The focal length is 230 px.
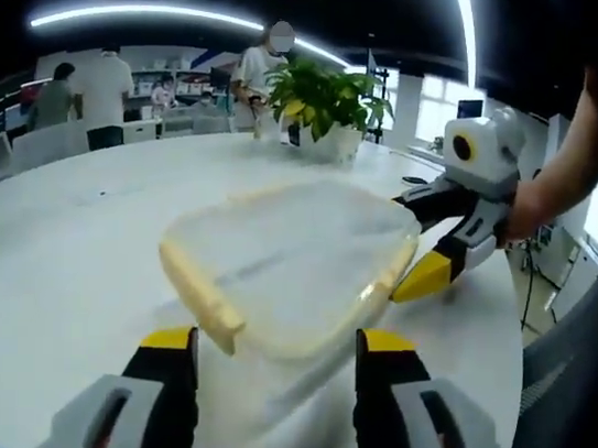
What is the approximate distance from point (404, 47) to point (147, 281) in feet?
19.026

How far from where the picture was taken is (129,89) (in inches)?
55.53

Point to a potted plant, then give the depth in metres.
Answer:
(324, 115), 0.567 metres

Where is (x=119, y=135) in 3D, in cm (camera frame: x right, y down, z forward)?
(-170.1, -85.4, 161.8)

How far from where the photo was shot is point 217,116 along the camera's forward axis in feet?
8.737

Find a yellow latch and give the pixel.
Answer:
[199,299]

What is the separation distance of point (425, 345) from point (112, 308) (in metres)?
0.243

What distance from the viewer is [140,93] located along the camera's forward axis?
3666 mm

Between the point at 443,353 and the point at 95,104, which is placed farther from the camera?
the point at 95,104

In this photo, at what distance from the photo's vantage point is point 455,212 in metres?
0.204

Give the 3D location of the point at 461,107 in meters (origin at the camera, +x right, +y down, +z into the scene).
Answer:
(2.179, -1.496, 2.199)

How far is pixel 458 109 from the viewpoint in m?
2.266

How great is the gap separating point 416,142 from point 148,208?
5.853 m

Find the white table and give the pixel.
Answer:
[51, 247]

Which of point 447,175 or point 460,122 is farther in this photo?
point 447,175

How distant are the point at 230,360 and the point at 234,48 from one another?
645.5 cm

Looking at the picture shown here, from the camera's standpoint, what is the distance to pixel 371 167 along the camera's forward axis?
693mm

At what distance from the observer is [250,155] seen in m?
0.605

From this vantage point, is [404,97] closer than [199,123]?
No

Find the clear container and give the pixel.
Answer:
(287, 269)

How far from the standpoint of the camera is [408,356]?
74 millimetres
